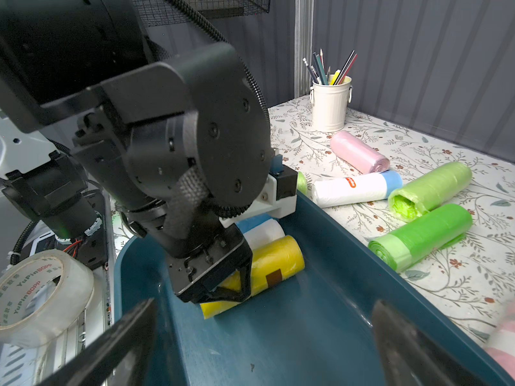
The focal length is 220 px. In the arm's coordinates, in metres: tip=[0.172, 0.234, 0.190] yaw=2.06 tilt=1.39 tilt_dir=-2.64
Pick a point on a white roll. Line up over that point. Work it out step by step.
White roll: pixel (19, 294)
Where the gripper would land: below the picture
Offset right in the picture ~ -0.339 m
Offset up in the picture ~ 0.100 m
Picture right, in the arm's axes = (cos(yaw), sin(yaw)) = (cos(2.06), sin(2.06)) = (-0.470, 0.883)
Picture up, in the arm's axes = (-sin(yaw), cos(yaw)) = (-0.883, -0.470)
Move = offset right * picture right + offset up * picture up = -0.339 * (-0.470, 0.883) + 0.100 * (-0.883, -0.470) = (0.071, -0.346) m
Target = tip + move = (0.172, 0.234) + (0.071, -0.346) = (0.243, -0.112) m
Distance to move = sqrt(0.071**2 + (-0.346)**2) = 0.353 m
Lined up before moving (within 0.02 m)? 0.353 >= 0.02, so no
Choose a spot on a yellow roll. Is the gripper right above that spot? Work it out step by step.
Yellow roll: pixel (276, 259)
Where the gripper would land: below the picture
Offset right in the picture ~ 0.001 m
Offset up in the picture ~ 0.116 m
Picture right, in the arm's axes = (cos(yaw), sin(yaw)) = (cos(2.06), sin(2.06)) = (-0.470, 0.883)
Picture up, in the arm's axes = (-sin(yaw), cos(yaw)) = (-0.883, -0.470)
Move = offset right * picture right + offset up * picture up = 0.001 * (-0.470, 0.883) + 0.116 * (-0.883, -0.470) = (-0.103, -0.054) m
Target = tip + move = (0.172, 0.234) + (-0.103, -0.054) = (0.069, 0.180) m
Distance to move = sqrt((-0.103)**2 + (-0.054)**2) = 0.116 m
Lined up (within 0.02 m)? 0.116 >= 0.02, so no
